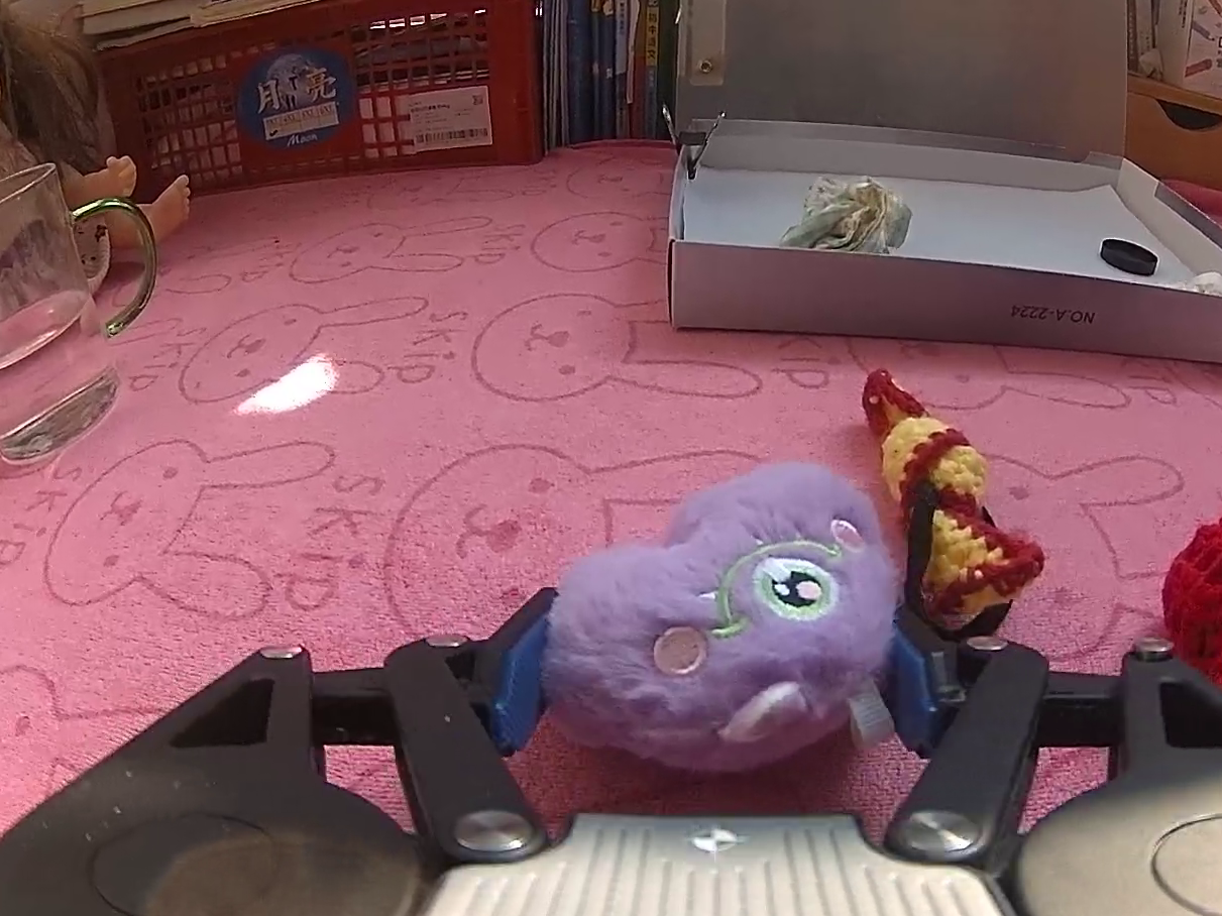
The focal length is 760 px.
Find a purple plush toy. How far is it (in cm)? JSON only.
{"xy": [725, 640], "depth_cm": 12.0}
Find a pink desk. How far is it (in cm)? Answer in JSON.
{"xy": [336, 423], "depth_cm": 23.3}
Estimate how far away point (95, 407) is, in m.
0.235
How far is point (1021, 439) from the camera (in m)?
0.236
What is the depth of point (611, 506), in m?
0.206
